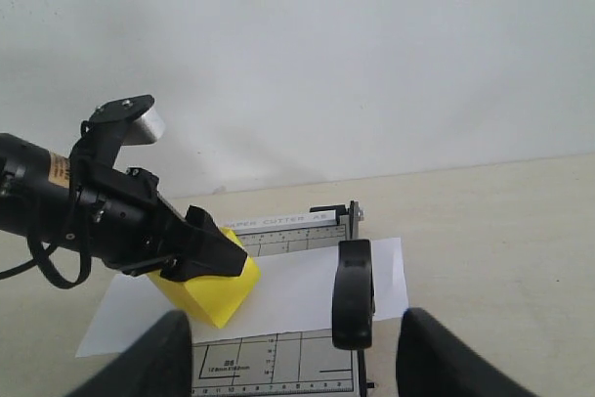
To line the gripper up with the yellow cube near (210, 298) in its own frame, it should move 2.6 inches to the left and 5.0 inches down.
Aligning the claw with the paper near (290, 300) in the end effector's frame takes 0.1 inches to the left and 5.9 inches down.
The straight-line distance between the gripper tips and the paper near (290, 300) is 12.2 inches.
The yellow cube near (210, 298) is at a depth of 15.3 inches.
